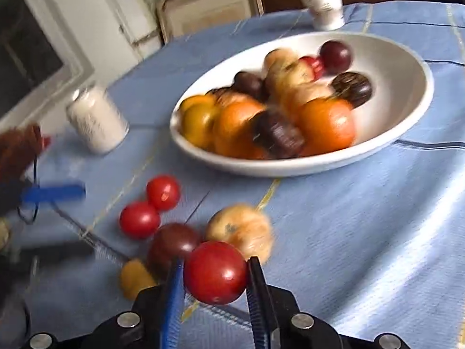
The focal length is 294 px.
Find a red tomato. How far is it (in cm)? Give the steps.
Location: (216, 272)
Endpoints: (215, 240), (215, 305)
Apparent span = 305 - 240 = 65 px
True span ≈ 2.6 cm
Depth = focal length * true span / apparent span = 294 * 2.6 / 65 = 11.8 cm
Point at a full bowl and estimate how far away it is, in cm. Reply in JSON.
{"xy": [412, 105], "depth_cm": 18.0}
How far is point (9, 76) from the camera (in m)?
1.107
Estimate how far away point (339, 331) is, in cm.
12.7
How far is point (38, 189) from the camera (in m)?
0.219
